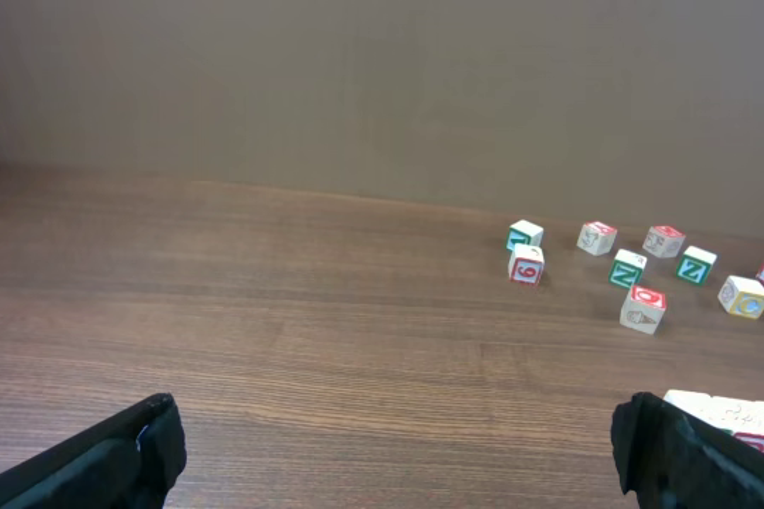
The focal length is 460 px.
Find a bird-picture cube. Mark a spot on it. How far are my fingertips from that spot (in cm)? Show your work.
Where the fingertips would meet: at (402, 418), depth ≈ 9.5 cm
Bird-picture cube: at (597, 233), depth ≈ 53.9 cm
Ahead = object depth - fingertip depth = 53.9 - 9.5 = 44.4 cm
Right of the fingertips ≈ 22.5 cm
Down from the fingertips ≈ -5.9 cm
Distance = √(ahead² + right² + down²) = √(44.4² + 22.5² + (-5.9)²) = 50.1 cm
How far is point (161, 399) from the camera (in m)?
0.089
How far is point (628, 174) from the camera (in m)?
0.606
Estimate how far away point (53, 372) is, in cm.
30.8
